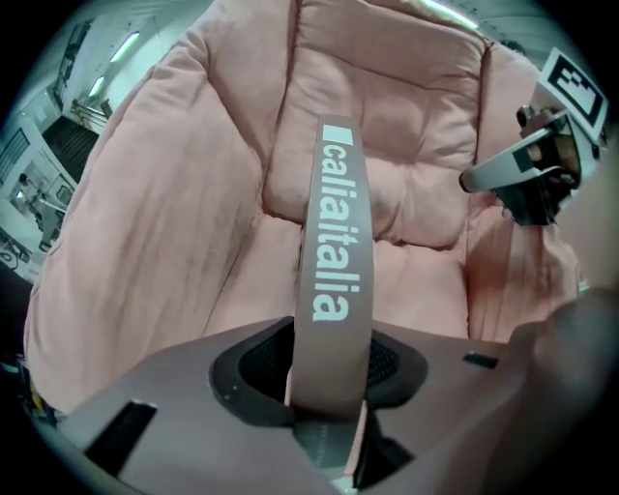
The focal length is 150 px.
How much more distant than point column 395, row 311 is point column 412, row 260? No need to be exact.
=> About 0.04 m.
How much more distant than point column 214, row 305 is point column 241, row 291? No need to be exact.
=> About 0.02 m.
How much more distant than point column 272, row 278 is point column 432, row 268? No need to be exact.
=> About 0.03 m.
depth of point column 302, row 177
No need to be exact.
=> About 0.20 m.
What's the as-the-crow-flies distance from point column 272, row 278 to point column 395, row 311? No need to be exact.
=> About 0.17 m.
Point column 432, row 268 and point column 412, row 260: distance? No need to be exact.
=> About 0.04 m.
What is the direct line distance between point column 214, row 305 and point column 302, row 177? No need to be exact.
=> About 0.20 m.
